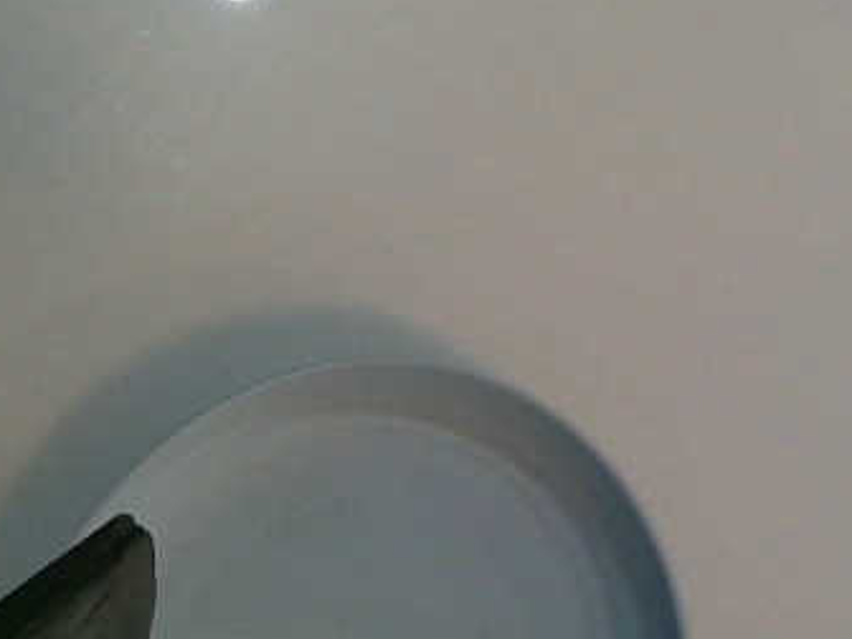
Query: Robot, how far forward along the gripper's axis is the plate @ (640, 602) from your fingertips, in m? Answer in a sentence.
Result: To be level with the plate @ (640, 602), the gripper must still advance 0.157 m.
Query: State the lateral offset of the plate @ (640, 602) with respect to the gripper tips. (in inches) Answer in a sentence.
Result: Seen from the wrist camera, the plate @ (640, 602) is offset from the fingertips by 1.7 in right.
